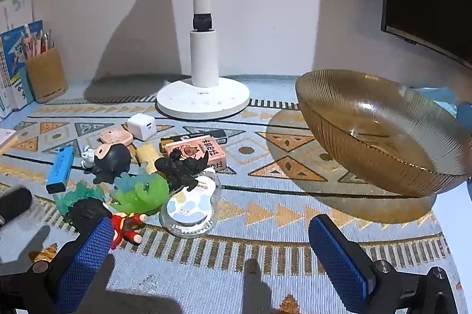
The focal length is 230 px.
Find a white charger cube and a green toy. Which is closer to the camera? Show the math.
White charger cube: at (142, 126), depth: about 28.7 cm
Green toy: at (141, 191), depth: about 18.2 cm
Compare the depths: 18.2 < 28.7
Closer to the camera: green toy
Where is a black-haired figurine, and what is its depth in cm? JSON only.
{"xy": [113, 160], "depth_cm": 21.9}
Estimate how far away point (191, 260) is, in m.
0.163
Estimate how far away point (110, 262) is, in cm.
15.8
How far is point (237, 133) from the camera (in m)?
0.309
